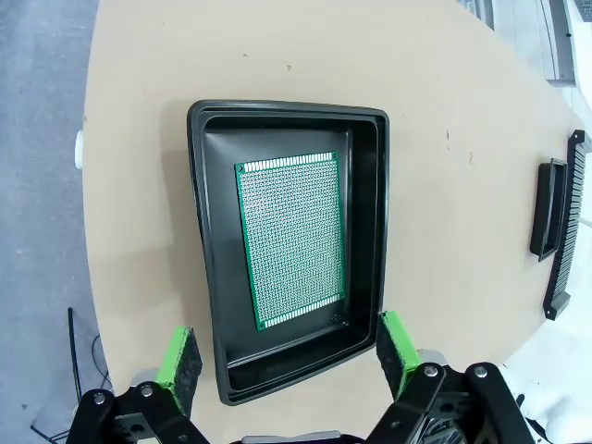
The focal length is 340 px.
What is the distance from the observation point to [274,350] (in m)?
0.24

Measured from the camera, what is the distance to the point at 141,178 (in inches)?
6.93

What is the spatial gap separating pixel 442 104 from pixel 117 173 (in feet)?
0.97

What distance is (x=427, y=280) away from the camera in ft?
1.11

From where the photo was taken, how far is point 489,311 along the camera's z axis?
0.46 m

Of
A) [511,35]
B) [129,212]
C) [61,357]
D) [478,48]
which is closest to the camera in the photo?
[129,212]

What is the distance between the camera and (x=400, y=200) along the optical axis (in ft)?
0.95

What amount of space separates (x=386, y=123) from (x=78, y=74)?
3.101 feet

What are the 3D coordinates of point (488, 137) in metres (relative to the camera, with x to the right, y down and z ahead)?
(0.244, -0.112, 0.362)

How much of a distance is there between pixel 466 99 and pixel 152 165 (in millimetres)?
329

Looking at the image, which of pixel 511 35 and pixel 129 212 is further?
pixel 511 35

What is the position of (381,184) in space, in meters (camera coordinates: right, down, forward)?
(0.062, -0.030, 0.232)

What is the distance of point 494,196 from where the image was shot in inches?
15.44

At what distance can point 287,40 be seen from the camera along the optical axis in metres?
0.20

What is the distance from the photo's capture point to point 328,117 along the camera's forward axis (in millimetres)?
202

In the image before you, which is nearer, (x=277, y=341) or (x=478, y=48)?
(x=277, y=341)

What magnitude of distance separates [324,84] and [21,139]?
940 millimetres

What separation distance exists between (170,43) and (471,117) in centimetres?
32.2

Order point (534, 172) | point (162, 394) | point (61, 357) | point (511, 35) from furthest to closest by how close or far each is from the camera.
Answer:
1. point (511, 35)
2. point (61, 357)
3. point (534, 172)
4. point (162, 394)

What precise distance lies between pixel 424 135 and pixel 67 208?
95.8 centimetres

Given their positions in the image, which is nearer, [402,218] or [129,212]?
[129,212]

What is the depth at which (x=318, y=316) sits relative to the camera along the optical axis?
10.41 inches

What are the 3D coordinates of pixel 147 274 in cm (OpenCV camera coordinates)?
(-8.9, 2.9, 18.8)
